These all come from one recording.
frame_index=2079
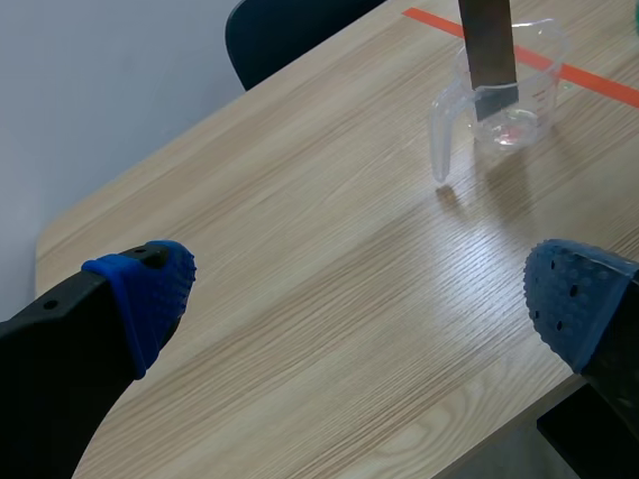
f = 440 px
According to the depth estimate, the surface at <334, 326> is 376 millimetres from the camera.
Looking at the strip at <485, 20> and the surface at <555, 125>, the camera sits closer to the strip at <485, 20>.
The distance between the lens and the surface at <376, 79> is 583 millimetres.
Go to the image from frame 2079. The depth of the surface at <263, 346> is 391 millimetres.
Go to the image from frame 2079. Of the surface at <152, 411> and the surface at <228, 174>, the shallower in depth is the surface at <152, 411>.
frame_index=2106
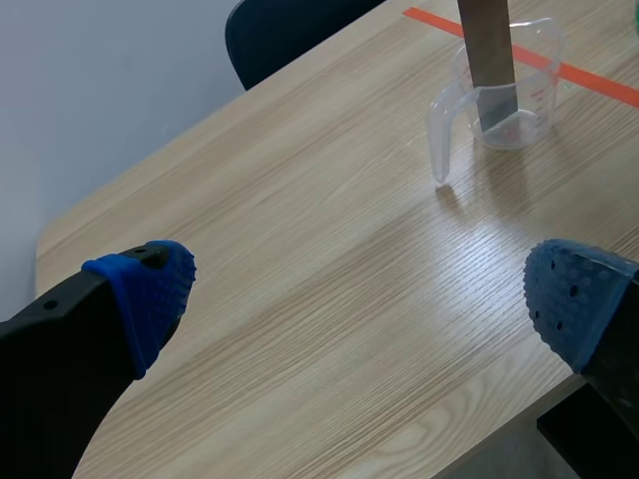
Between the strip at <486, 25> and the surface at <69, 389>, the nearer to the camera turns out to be the surface at <69, 389>.
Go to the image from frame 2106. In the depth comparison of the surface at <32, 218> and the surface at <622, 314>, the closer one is the surface at <622, 314>.
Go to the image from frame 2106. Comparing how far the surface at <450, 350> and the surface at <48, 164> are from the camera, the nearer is the surface at <450, 350>.
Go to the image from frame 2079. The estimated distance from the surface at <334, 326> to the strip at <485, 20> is 272 millimetres.
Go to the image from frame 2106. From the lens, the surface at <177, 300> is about 108 millimetres away.
